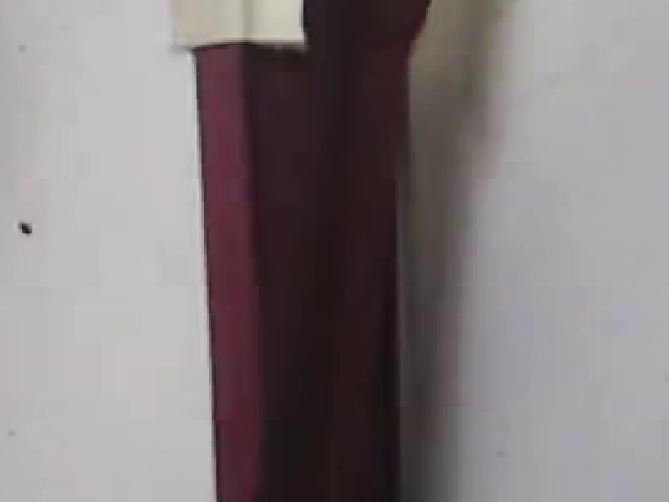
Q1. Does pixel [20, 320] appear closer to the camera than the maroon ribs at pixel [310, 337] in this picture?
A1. nope

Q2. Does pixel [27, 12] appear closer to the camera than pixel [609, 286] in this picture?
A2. nope

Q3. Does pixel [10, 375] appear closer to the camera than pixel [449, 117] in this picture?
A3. nope

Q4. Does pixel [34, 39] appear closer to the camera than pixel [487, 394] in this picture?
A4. nope

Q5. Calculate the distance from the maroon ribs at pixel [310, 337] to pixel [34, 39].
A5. About 114 millimeters, straight-line.

